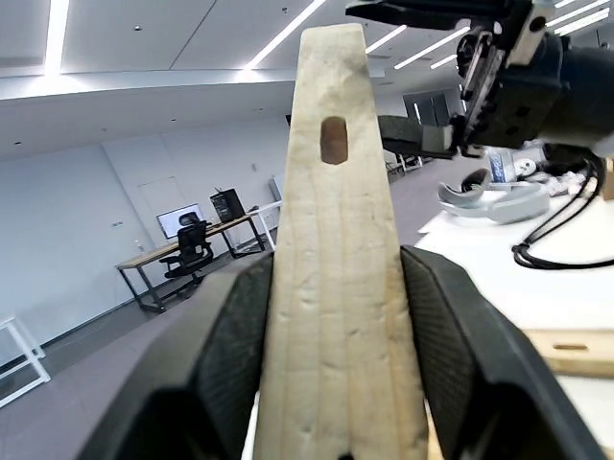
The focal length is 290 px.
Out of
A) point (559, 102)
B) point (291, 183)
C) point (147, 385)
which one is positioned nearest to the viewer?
point (147, 385)

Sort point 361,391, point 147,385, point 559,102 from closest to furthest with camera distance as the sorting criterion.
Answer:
point 147,385
point 361,391
point 559,102

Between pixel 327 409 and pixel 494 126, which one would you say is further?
pixel 494 126

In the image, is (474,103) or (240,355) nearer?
(240,355)

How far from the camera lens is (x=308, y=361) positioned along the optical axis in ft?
0.246

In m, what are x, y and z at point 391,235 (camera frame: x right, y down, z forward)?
(0.023, -0.003, 0.091)

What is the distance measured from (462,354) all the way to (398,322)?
2.3 cm

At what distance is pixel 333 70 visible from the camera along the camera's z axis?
126 mm

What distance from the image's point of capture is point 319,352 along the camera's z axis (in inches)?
2.98

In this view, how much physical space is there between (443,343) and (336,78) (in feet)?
0.369

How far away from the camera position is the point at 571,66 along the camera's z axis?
6.74 inches

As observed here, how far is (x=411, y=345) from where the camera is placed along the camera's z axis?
74 mm

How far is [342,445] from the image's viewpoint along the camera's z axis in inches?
2.59

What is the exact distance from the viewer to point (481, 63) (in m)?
0.181

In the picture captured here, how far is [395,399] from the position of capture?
0.227 feet

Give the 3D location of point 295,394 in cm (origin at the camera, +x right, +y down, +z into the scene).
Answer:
(-0.6, 3.7, 7.1)

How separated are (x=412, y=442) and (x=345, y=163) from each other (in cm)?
8.4

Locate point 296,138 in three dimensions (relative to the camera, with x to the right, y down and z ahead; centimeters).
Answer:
(-0.8, -4.1, 11.1)

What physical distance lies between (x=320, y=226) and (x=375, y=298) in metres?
0.029

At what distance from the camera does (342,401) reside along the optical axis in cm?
7.0

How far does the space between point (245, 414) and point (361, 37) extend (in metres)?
0.157

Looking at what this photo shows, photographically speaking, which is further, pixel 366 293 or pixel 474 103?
pixel 474 103
